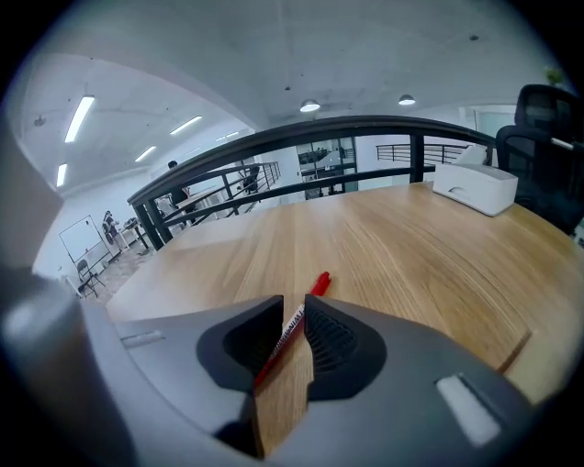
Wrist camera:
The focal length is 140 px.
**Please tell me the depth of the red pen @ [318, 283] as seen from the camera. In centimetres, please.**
Around 16.1 centimetres.

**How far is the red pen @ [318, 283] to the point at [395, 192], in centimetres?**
Around 42.0 centimetres.

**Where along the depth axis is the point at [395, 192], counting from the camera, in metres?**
Around 0.377 metres.

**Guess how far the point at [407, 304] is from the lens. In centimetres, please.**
Around 11.3 centimetres.

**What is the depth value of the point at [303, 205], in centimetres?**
Around 43.7 centimetres.

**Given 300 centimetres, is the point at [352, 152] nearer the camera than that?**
No.

